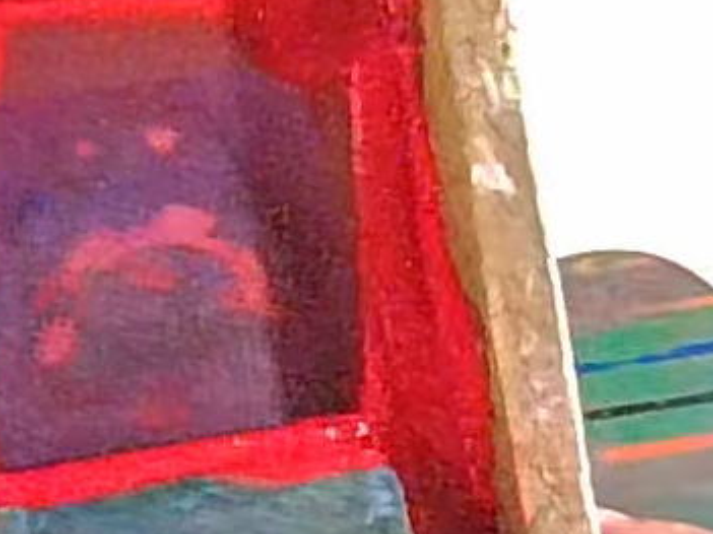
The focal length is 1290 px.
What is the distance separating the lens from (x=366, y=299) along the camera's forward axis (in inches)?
16.53

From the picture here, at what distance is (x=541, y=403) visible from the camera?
14.99 inches

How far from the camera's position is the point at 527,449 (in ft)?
1.242

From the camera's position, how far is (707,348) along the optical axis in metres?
0.447

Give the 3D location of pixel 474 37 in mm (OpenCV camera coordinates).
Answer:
(33, -66, 386)

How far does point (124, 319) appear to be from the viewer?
1.346ft

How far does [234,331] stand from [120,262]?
0.043 meters

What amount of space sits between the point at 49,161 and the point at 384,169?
108 mm

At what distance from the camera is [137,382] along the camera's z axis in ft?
1.344

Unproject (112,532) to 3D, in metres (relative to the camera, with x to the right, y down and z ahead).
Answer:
(-0.074, 0.081, 0.382)

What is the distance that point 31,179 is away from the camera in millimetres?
407

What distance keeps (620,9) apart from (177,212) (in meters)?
0.172

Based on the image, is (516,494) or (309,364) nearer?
(516,494)

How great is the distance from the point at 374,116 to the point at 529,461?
4.80 inches

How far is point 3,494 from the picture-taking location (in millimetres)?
393

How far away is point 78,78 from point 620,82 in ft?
0.614

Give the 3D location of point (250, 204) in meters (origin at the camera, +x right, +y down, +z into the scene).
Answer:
(-0.035, -0.020, 0.420)

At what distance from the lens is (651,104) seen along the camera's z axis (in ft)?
1.521
